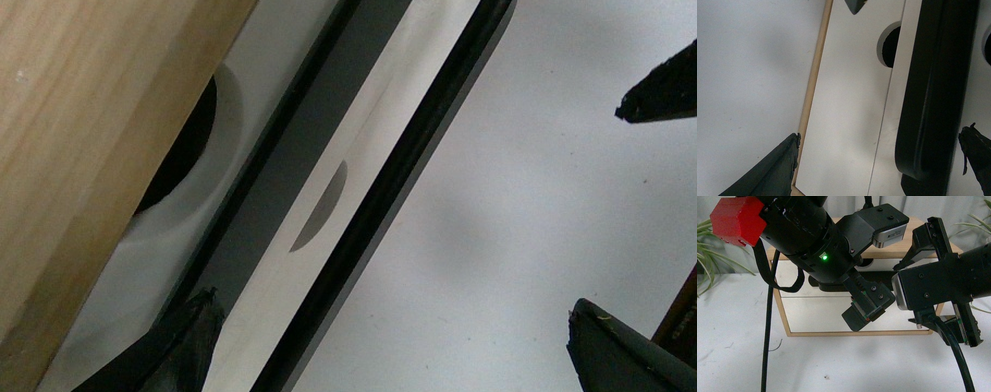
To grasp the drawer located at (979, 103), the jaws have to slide right.
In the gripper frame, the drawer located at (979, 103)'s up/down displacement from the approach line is 0.7 centimeters up.
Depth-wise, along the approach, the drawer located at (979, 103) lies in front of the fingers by 1.8 centimeters.
